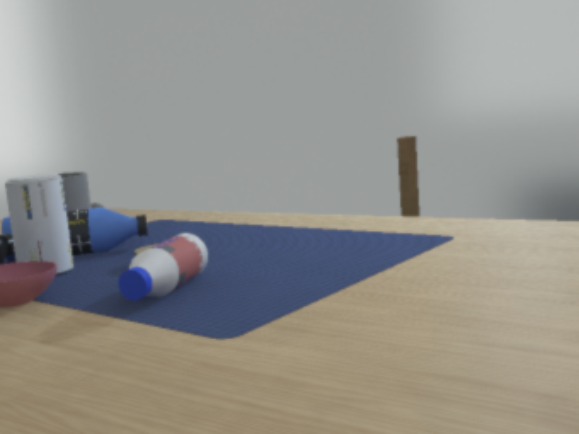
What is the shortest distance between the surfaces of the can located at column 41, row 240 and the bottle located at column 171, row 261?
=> 147 mm
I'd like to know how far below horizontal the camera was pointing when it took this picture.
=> 9°
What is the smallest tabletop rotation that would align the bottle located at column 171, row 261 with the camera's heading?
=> 17°
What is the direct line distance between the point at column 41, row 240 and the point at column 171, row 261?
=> 219 mm
